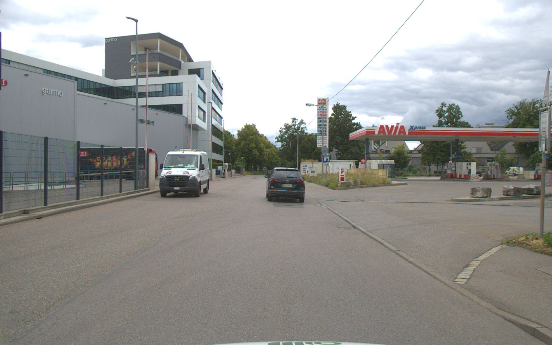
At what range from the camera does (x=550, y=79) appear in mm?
10013

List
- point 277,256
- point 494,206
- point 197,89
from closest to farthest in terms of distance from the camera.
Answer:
1. point 277,256
2. point 494,206
3. point 197,89

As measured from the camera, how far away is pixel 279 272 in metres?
7.14

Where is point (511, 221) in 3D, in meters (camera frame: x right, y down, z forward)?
(6.78, 1.46, 13.65)

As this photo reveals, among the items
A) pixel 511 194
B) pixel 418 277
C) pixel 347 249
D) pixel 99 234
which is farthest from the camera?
pixel 511 194

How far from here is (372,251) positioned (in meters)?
9.19

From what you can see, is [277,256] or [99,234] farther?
[99,234]

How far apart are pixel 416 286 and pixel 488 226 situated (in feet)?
24.4

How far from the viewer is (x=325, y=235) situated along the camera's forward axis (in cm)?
1150

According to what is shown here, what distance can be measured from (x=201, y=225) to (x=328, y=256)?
195 inches

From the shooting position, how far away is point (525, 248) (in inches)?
357

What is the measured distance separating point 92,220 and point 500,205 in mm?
16622

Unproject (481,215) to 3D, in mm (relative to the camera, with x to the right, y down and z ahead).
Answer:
(6615, 1449, 15278)

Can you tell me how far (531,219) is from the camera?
14211 mm

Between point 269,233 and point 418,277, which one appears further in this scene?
point 269,233

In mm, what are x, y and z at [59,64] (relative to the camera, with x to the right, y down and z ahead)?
(-33823, -15341, 70860)

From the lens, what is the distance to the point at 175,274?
6.62 meters

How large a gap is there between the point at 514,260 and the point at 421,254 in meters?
1.60

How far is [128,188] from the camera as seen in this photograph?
23277 millimetres

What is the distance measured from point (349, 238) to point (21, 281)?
696 centimetres

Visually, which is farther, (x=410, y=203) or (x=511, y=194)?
(x=511, y=194)

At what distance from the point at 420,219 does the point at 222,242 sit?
751cm

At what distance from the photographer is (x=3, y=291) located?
5.70 meters
